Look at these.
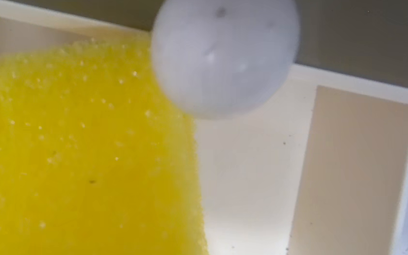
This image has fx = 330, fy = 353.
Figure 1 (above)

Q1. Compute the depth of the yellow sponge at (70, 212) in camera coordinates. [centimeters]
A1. ~7.2 cm

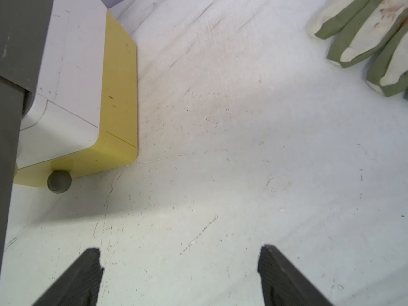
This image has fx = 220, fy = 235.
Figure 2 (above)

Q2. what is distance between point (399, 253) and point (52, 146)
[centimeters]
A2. ~30.8 cm

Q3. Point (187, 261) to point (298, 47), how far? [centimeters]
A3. ~25.1 cm

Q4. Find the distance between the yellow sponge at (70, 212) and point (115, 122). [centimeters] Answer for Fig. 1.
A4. ~2.3 cm

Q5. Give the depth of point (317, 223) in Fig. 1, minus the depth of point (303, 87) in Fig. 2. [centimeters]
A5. -6.7 cm

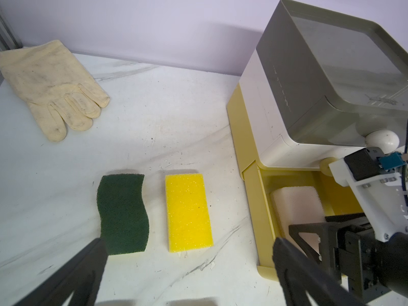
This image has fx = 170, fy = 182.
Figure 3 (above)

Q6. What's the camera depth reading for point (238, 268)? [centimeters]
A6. ~28.6 cm

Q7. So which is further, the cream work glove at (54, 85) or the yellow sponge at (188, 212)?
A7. the cream work glove

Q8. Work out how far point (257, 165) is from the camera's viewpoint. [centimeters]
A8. ~31.5 cm

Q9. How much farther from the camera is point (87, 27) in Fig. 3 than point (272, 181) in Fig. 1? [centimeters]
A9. 19.4 cm

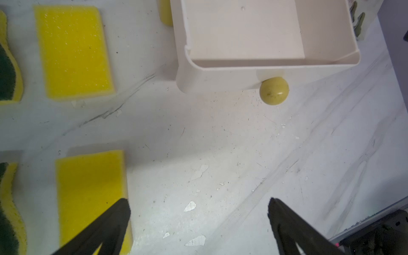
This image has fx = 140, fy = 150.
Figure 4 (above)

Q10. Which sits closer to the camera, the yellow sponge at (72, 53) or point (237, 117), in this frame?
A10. the yellow sponge at (72, 53)

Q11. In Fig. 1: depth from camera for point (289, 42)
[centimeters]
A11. ~6.8 cm

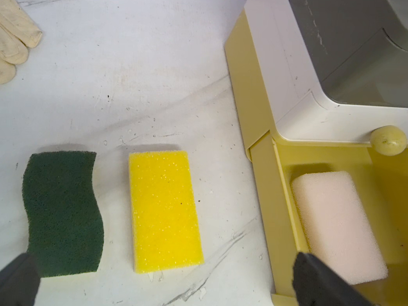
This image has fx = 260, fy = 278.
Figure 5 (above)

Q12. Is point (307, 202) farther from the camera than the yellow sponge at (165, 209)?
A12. yep

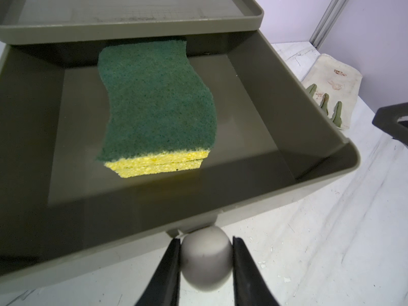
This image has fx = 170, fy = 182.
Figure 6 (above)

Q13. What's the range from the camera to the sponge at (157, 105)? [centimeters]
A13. ~11.0 cm

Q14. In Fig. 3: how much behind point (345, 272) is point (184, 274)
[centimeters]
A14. ~5.8 cm

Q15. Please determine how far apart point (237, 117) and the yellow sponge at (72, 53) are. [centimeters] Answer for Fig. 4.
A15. ~24.8 cm

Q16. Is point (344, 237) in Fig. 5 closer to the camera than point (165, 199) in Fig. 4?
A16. nope

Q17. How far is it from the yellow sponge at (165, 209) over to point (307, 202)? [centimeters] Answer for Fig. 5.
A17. ~16.8 cm

